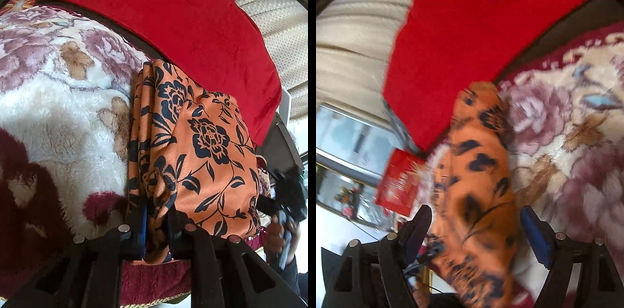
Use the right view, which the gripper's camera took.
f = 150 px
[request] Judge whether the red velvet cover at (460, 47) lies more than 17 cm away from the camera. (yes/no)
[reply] Yes
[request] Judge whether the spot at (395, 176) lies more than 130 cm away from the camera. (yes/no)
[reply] No
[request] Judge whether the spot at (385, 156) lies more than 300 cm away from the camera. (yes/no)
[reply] No
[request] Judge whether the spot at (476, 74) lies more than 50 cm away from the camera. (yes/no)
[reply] No
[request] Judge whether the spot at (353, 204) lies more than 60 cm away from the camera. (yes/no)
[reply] Yes
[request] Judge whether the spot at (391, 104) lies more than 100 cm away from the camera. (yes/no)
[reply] No
